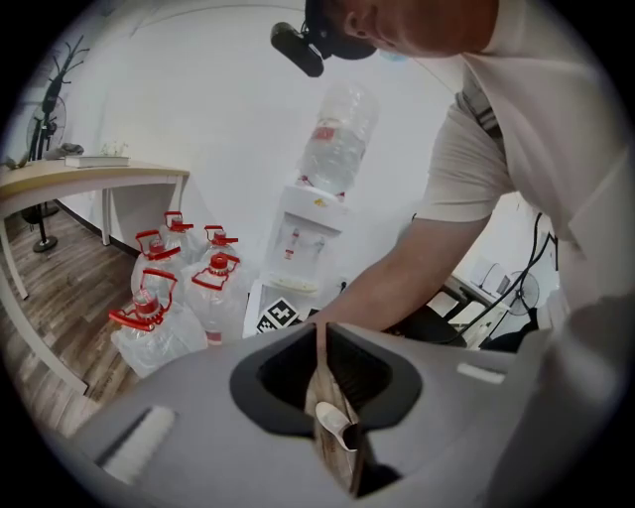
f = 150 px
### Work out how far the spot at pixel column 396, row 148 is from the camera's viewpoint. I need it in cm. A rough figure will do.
76 centimeters

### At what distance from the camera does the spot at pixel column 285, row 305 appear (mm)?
349 millimeters

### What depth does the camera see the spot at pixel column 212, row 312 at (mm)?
445 millimeters

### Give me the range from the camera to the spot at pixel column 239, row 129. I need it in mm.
619 millimeters

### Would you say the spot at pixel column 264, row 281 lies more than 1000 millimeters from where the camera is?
No

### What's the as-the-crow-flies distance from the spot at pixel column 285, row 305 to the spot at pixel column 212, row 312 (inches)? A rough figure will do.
13 inches

